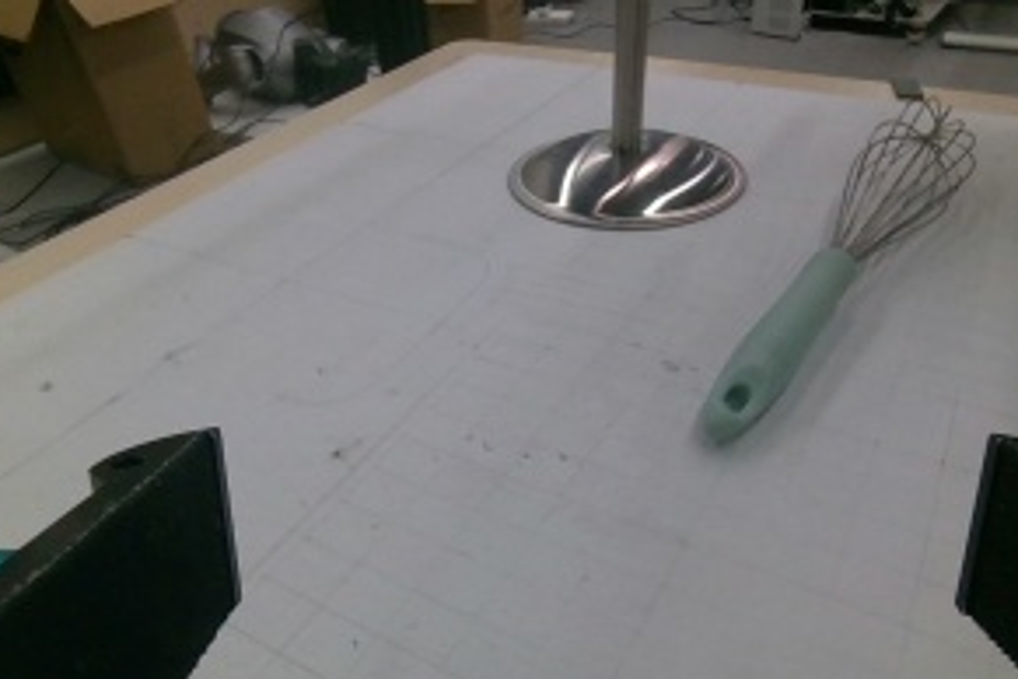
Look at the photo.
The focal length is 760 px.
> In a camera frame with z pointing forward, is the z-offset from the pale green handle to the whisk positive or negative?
positive
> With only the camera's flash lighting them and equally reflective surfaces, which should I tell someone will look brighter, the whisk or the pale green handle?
the pale green handle
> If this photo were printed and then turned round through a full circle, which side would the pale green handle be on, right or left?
right
